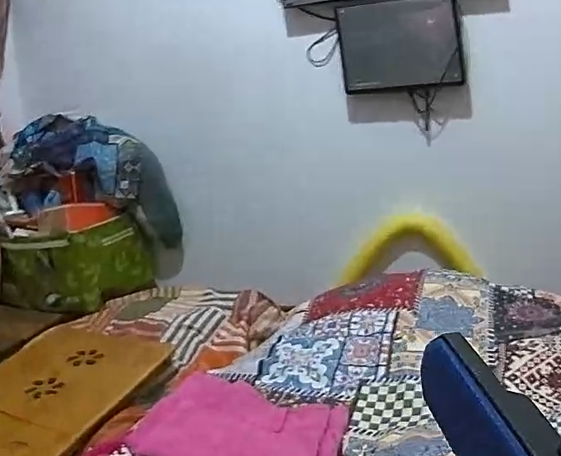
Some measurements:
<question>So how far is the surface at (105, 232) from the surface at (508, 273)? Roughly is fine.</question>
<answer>Straight line: 5 ft.</answer>
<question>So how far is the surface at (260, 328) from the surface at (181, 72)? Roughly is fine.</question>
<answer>Straight line: 4 ft.</answer>
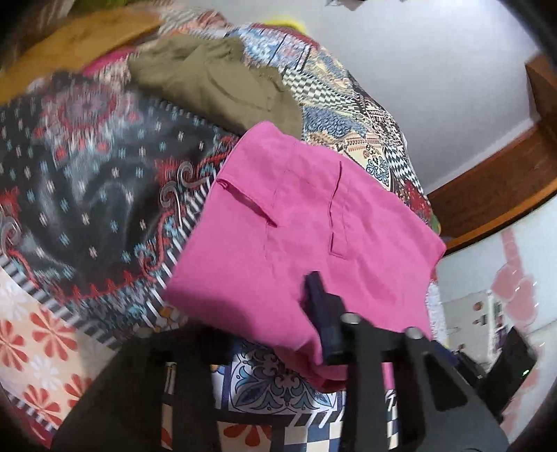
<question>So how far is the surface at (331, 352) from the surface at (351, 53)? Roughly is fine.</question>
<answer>Straight line: 5 ft.</answer>
